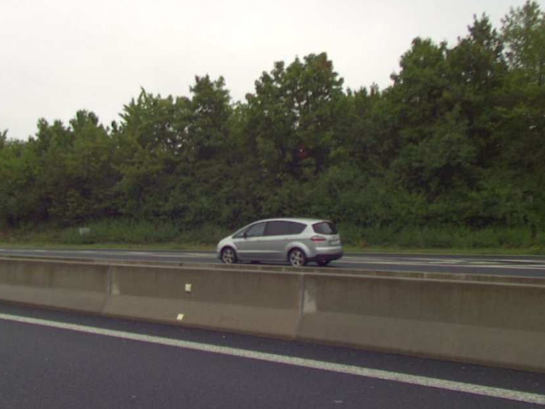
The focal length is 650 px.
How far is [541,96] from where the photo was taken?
3589 centimetres

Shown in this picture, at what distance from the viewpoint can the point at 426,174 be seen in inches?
1514

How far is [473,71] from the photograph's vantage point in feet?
133

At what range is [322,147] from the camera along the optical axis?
42045mm

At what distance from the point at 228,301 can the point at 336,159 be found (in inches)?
1342

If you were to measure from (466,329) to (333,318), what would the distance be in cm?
152

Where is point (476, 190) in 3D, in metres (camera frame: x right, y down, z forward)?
(10.47, -0.70, 35.92)

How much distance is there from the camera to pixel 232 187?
145ft

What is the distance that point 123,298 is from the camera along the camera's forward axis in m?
9.83

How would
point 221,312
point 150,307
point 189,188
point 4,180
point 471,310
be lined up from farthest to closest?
point 4,180
point 189,188
point 150,307
point 221,312
point 471,310

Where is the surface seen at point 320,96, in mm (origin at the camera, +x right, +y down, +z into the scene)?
(3006, -6921, 43957)

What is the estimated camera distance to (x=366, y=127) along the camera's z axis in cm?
4272

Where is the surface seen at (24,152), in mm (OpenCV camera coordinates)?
(-22774, -4734, 57252)

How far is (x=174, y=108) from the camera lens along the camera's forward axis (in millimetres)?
50409

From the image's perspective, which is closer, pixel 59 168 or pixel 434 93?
pixel 434 93

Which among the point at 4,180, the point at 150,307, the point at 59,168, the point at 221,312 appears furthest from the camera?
the point at 4,180

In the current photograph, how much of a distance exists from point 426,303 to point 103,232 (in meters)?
42.3

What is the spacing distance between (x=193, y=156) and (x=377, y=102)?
45.6ft

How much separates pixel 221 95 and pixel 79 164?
1202 centimetres

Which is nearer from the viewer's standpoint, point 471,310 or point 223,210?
point 471,310

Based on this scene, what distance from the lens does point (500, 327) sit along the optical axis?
6.90 meters

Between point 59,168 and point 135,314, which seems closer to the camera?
point 135,314

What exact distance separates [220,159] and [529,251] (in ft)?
69.6
